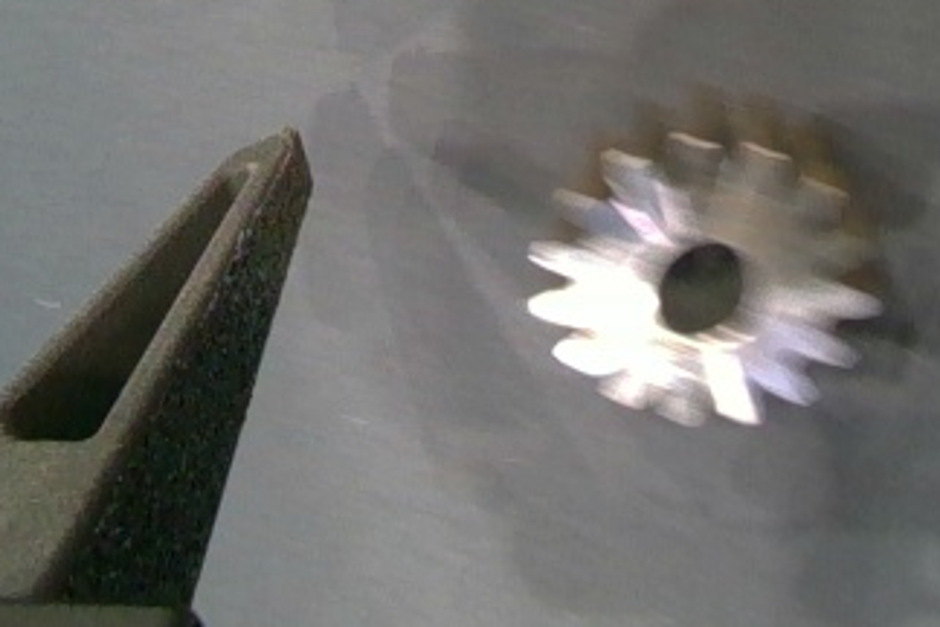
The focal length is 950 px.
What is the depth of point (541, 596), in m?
0.18
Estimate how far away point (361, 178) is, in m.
0.15
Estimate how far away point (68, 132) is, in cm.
15.3
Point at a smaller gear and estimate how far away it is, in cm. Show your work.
Pixel: (703, 285)
Edges: (561, 325), (852, 232)
Size in the image = sqrt((852 - 561)^2 + (325 - 232)^2) = 305 px
Actual size ≈ 4.1 cm
Depth = focal length * actual size / size in the image = 950 * 4.1 / 305 = 12.8 cm
